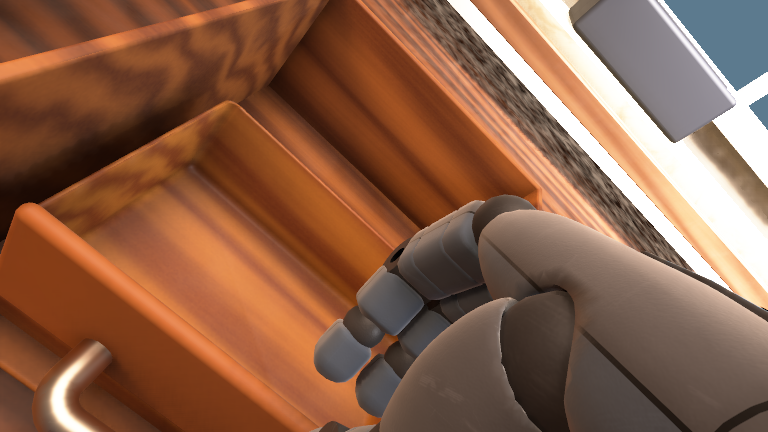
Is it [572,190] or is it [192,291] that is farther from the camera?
[572,190]

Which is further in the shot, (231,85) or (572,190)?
(572,190)

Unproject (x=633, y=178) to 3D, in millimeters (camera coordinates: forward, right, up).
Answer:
(906, 495, 74)

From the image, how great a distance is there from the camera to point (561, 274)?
0.075 meters

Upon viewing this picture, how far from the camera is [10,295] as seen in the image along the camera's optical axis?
0.583 ft

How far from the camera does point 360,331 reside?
0.146 meters

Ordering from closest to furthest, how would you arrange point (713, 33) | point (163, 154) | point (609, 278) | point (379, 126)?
point (609, 278) < point (163, 154) < point (379, 126) < point (713, 33)

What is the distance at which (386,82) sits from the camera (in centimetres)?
40.8

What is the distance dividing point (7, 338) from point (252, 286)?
12.8cm

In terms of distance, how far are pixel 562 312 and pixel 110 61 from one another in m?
0.190

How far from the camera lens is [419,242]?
0.454 feet

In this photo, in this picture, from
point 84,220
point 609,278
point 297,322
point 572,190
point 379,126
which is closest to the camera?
point 609,278

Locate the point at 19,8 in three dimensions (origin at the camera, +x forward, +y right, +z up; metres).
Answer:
(0.309, -0.247, 0.140)

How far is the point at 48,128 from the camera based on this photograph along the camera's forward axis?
18.1 cm

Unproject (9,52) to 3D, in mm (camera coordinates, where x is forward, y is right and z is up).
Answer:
(286, -235, 103)

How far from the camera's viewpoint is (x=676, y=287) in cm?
6.2

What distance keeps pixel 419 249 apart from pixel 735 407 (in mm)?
93

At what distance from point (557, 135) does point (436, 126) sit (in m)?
0.835

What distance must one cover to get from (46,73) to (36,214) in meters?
0.047

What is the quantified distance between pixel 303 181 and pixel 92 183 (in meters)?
0.128

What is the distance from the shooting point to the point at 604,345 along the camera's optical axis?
58 millimetres

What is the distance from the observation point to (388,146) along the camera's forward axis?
1.444ft

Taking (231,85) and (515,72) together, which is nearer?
(231,85)
